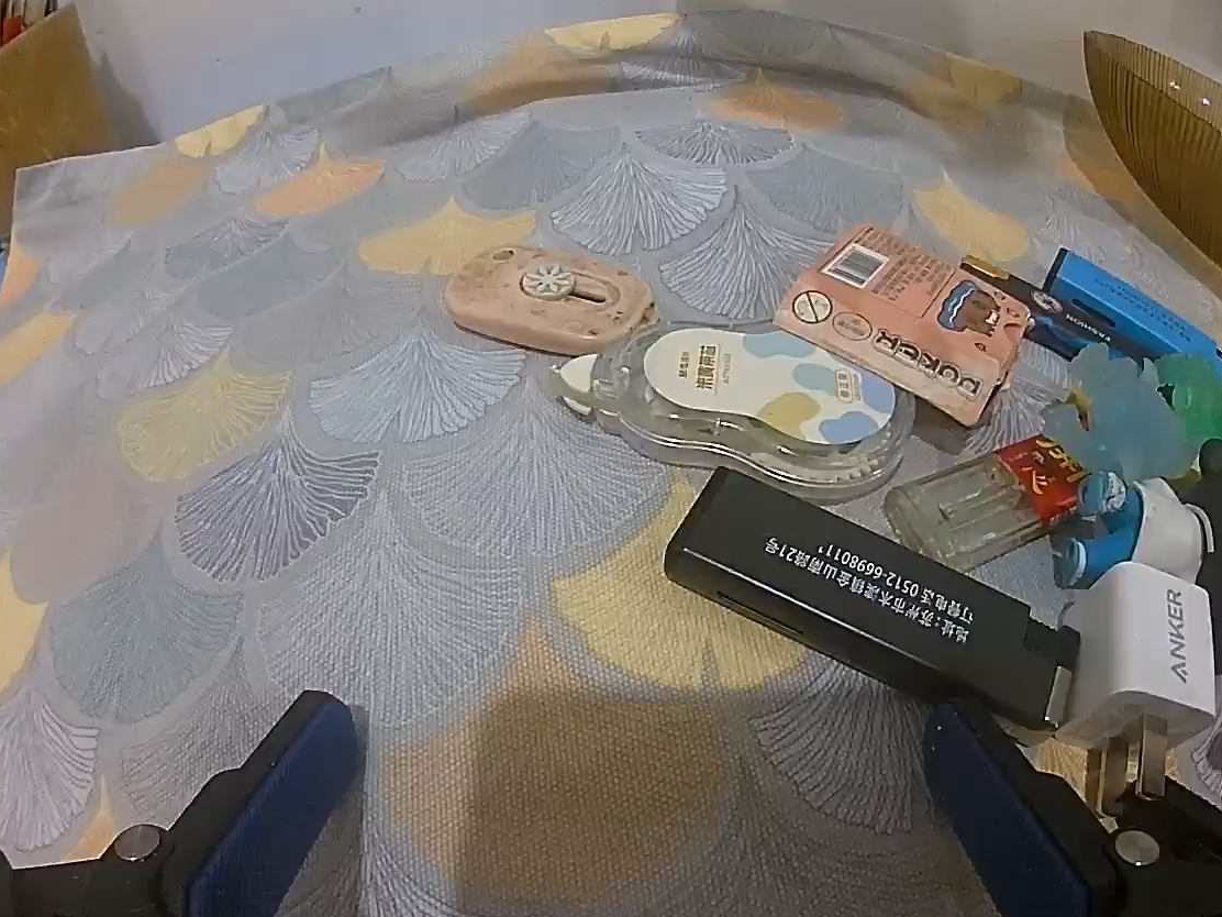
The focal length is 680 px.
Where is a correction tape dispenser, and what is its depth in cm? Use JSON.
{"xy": [751, 409], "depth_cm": 13.7}
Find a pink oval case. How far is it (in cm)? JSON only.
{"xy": [548, 294], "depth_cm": 16.8}
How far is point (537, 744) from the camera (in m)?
0.110
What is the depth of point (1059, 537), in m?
0.132
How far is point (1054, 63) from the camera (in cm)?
29.5
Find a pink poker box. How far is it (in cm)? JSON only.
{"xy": [904, 327], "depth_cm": 14.6}
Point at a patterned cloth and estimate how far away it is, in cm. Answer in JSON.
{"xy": [223, 386], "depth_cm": 16.3}
